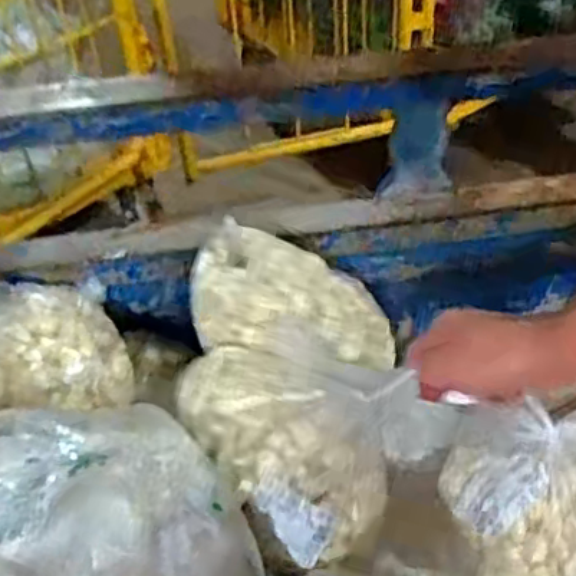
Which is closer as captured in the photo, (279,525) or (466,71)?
(279,525)

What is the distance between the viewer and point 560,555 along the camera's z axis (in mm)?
561

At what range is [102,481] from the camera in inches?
19.09

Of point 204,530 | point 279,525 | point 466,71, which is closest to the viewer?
point 204,530

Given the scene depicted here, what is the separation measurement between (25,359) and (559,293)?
49.8 cm

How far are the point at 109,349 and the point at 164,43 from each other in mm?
1090

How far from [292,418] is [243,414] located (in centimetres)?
3.5

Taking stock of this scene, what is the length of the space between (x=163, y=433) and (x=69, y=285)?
0.630 ft

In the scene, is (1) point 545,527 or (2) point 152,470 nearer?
(2) point 152,470

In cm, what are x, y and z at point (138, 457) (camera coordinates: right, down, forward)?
(-9.1, 10.6, 51.3)

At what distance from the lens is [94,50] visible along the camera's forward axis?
5.390 ft

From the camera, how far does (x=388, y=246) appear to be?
0.703 m

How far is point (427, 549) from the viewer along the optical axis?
624 mm

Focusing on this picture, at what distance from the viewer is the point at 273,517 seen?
550 mm

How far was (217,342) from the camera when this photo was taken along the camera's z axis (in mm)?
629

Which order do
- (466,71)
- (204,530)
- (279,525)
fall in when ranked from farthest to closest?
(466,71) → (279,525) → (204,530)

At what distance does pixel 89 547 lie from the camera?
45.1cm

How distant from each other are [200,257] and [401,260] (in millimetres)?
172

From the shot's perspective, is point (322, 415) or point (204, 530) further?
point (322, 415)

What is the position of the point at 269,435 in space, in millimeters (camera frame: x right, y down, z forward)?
(-13, 103, 564)

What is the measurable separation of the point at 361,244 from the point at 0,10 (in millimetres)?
1101

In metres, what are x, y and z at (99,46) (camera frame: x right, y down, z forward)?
(-0.334, -0.426, 1.642)

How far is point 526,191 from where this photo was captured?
0.705m
